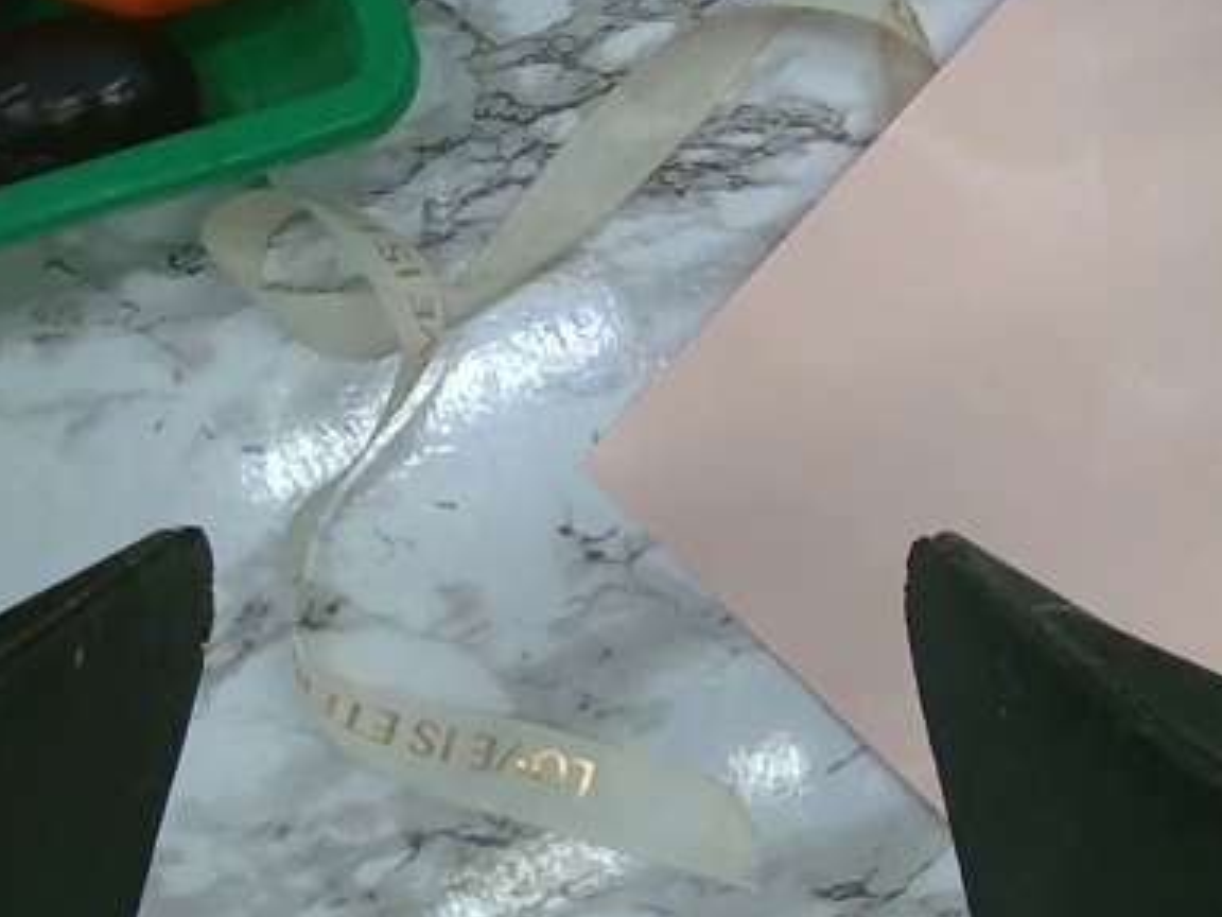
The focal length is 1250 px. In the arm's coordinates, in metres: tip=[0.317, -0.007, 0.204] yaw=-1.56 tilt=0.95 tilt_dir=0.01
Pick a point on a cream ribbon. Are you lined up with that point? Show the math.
Cream ribbon: pixel (510, 768)
Spot straight below the gripper: (586, 527)
Offset right in the picture ~ -0.020 m
Offset up in the picture ~ -0.063 m
Picture right, in the arm's axes = (cos(yaw), sin(yaw)) = (cos(-1.56), sin(-1.56)) = (0.011, -1.000)
Picture up, in the arm's axes = (-sin(yaw), cos(yaw)) = (1.000, 0.011)
Move = offset right * picture right + offset up * picture up = -0.020 * (0.011, -1.000) + (-0.063) * (1.000, 0.011) = (-0.063, 0.019) m
New position = tip + move = (0.317, -0.007) + (-0.063, 0.019) = (0.254, 0.012) m
Length of the move = sqrt((-0.063)**2 + 0.019**2) = 0.066 m
Lined up (within 0.02 m)? 0.066 >= 0.02, so no
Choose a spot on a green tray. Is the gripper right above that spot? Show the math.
Green tray: pixel (303, 62)
Spot straight below the gripper: (586, 527)
Offset right in the picture ~ -0.075 m
Offset up in the picture ~ 0.125 m
Picture right, in the arm's axes = (cos(yaw), sin(yaw)) = (cos(-1.56), sin(-1.56)) = (0.011, -1.000)
Picture up, in the arm's axes = (-sin(yaw), cos(yaw)) = (1.000, 0.011)
Move = offset right * picture right + offset up * picture up = -0.075 * (0.011, -1.000) + 0.125 * (1.000, 0.011) = (0.124, 0.076) m
New position = tip + move = (0.317, -0.007) + (0.124, 0.076) = (0.441, 0.069) m
Length of the move = sqrt(0.124**2 + 0.076**2) = 0.145 m
Lined up (within 0.02 m)? 0.145 >= 0.02, so no
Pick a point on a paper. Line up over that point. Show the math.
Paper: pixel (1210, 307)
Spot straight below the gripper: (586, 527)
Offset right in the picture ~ 0.171 m
Offset up in the picture ~ 0.058 m
Picture right, in the arm's axes = (cos(yaw), sin(yaw)) = (cos(-1.56), sin(-1.56)) = (0.011, -1.000)
Picture up, in the arm's axes = (-sin(yaw), cos(yaw)) = (1.000, 0.011)
Move = offset right * picture right + offset up * picture up = 0.171 * (0.011, -1.000) + 0.058 * (1.000, 0.011) = (0.060, -0.170) m
New position = tip + move = (0.317, -0.007) + (0.060, -0.170) = (0.377, -0.177) m
Length of the move = sqrt(0.060**2 + (-0.170)**2) = 0.180 m
Lined up to begin with (within 0.02 m)? 0.180 >= 0.02, so no
